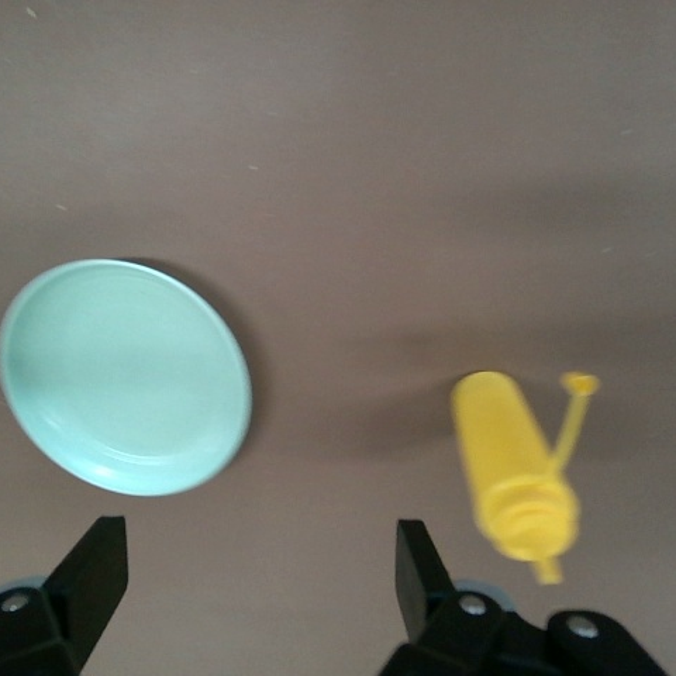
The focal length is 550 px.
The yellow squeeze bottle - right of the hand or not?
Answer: yes
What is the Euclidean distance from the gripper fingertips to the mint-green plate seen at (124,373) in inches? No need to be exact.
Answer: 12 in
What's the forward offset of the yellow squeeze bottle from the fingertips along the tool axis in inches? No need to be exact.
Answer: 4 in
